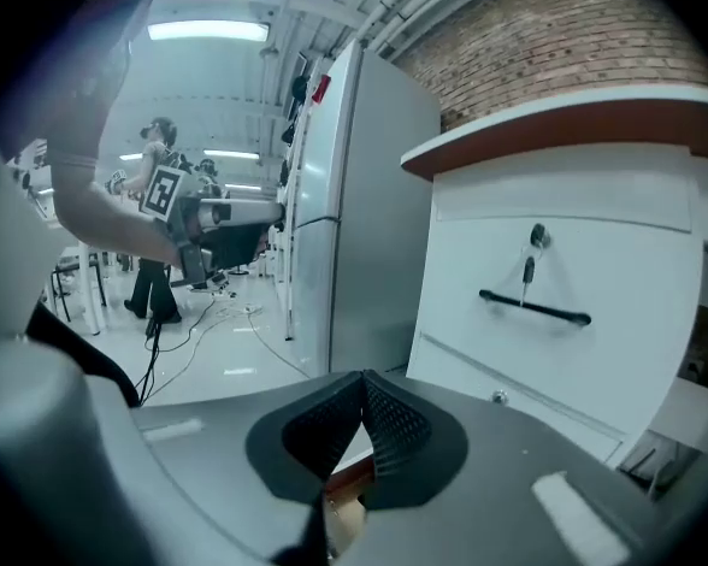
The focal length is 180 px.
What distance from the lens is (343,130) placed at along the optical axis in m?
0.507

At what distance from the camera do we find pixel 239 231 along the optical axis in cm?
22.7

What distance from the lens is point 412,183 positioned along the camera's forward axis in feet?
2.271

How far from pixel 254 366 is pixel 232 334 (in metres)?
0.413

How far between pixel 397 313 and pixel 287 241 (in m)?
0.733

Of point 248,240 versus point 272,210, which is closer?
point 272,210

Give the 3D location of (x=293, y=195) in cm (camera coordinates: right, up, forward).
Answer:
(-35.1, 49.8, 96.7)

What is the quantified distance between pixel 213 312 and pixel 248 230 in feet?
5.179

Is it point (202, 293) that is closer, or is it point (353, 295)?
point (353, 295)

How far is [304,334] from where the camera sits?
78.2cm

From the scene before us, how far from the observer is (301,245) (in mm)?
791

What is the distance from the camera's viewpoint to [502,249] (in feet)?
0.543

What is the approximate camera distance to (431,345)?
26.6cm

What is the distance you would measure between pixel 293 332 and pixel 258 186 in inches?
208.28

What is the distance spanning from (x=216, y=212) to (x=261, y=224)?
0.193 ft

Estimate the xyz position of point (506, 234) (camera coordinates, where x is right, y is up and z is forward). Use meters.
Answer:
(0.168, 0.055, 0.161)

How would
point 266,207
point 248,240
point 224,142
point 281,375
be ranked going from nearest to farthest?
point 266,207 → point 248,240 → point 281,375 → point 224,142

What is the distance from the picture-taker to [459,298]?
0.220 metres

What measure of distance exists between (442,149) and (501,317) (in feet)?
0.704

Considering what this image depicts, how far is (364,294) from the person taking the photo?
2.216 ft

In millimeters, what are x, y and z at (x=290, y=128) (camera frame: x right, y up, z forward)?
(-625, 1479, 1408)

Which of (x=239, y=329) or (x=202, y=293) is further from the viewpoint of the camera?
(x=202, y=293)

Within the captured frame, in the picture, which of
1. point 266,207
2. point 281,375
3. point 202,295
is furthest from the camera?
point 202,295
